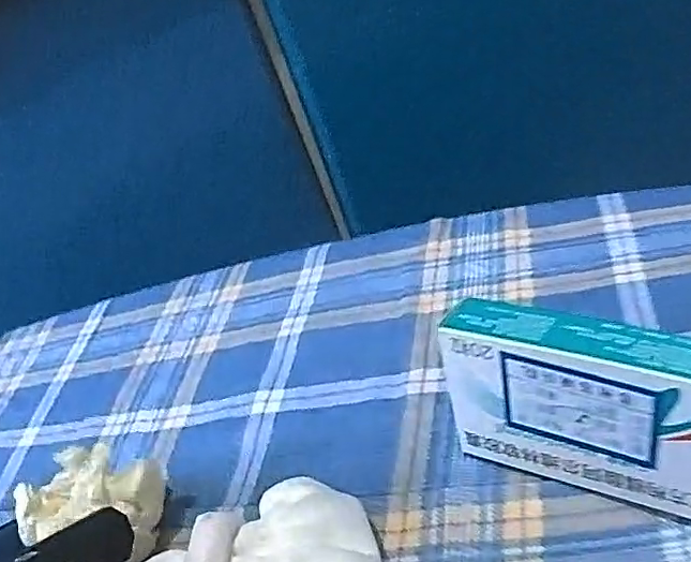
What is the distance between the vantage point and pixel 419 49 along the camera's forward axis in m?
0.505

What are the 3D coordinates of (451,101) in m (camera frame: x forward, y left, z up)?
(0.533, -0.085, 0.152)

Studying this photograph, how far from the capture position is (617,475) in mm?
168

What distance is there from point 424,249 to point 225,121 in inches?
10.01

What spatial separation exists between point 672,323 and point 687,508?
0.289ft

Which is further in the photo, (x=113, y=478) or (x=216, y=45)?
(x=216, y=45)

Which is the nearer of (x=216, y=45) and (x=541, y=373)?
(x=541, y=373)

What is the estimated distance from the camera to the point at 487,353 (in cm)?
18.0

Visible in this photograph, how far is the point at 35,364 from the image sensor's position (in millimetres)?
378

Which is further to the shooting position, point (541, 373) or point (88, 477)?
point (88, 477)

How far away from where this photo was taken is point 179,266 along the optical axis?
55.4cm

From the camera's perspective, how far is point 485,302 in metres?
0.193

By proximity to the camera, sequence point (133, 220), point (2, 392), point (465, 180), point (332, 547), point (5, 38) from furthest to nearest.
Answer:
point (465, 180) > point (133, 220) > point (5, 38) > point (2, 392) > point (332, 547)

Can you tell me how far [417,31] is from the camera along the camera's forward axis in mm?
498

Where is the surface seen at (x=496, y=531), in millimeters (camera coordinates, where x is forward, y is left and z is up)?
(181, -45, -73)

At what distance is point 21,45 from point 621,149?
0.528 meters

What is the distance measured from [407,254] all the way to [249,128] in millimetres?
244

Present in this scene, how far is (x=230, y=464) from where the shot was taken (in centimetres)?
24.5

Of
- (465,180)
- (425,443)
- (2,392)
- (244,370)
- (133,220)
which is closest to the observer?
(425,443)

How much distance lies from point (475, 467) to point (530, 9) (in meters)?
0.433

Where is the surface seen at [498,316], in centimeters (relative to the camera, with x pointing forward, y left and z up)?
(18.4, -4.3, -1.0)

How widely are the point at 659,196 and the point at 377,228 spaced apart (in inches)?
12.12

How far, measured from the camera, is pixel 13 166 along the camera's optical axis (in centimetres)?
47.4
